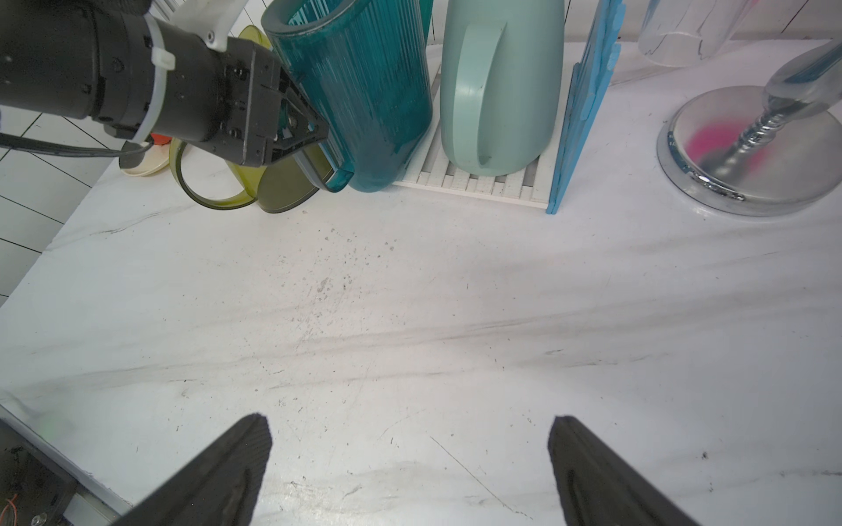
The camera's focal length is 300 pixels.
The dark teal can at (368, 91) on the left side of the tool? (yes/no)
yes

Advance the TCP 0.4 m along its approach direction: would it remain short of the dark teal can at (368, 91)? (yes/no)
no

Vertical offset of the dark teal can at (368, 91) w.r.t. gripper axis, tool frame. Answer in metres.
up by 0.099

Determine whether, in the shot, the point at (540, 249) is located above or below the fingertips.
above

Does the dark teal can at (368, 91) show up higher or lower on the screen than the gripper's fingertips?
higher

